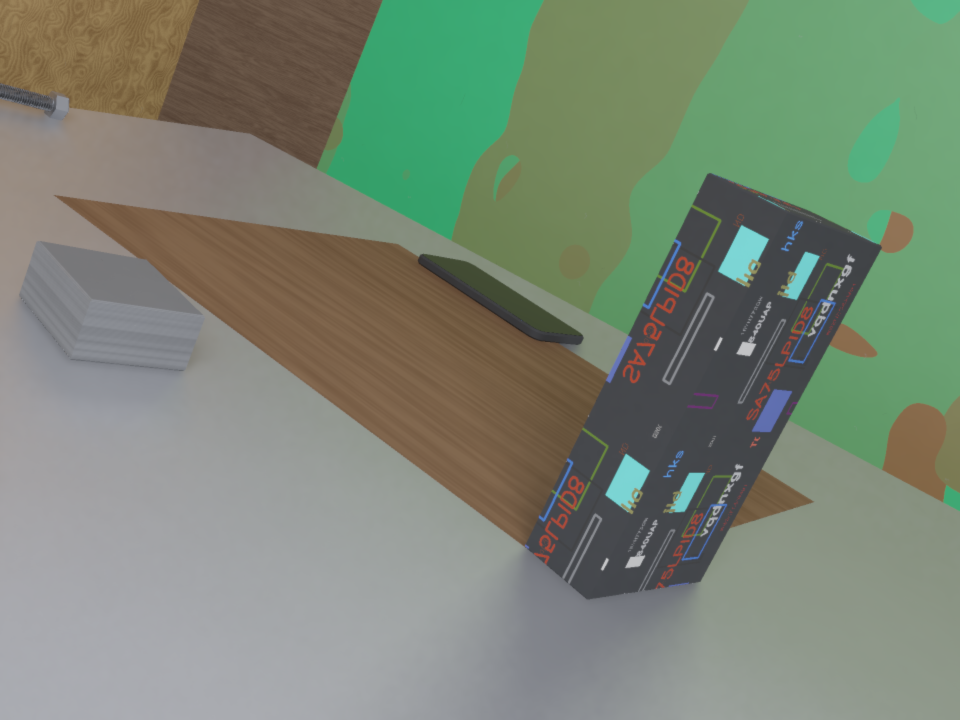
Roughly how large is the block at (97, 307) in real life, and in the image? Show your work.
Actual span ≈ 8.8 cm
Edges: (19, 293), (201, 326)
Span in pixels = √((201 - 19)² + (326 - 293)²) = 185 px
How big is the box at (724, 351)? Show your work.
Actual span ≈ 18.7 cm
Edges: (605, 596), (796, 206)
Span in pixels = √((796 - 605)² + (596 - 206)²) = 434 px
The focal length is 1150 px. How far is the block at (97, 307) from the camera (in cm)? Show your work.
Depth = focal length × actual span / span in pixels = 1150 × 8.8 / 185 = 54.7 cm
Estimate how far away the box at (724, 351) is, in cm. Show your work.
Depth = focal length × actual span / span in pixels = 1150 × 18.7 / 434 = 49.6 cm
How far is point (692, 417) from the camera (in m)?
0.484
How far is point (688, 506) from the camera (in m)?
0.524
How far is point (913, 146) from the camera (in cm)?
111.8
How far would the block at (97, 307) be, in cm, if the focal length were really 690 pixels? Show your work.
Depth = focal length × actual span / span in pixels = 690 × 8.8 / 185 = 32.8 cm
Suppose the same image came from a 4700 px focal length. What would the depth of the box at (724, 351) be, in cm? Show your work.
Depth = focal length × actual span / span in pixels = 4700 × 18.7 / 434 = 202.5 cm
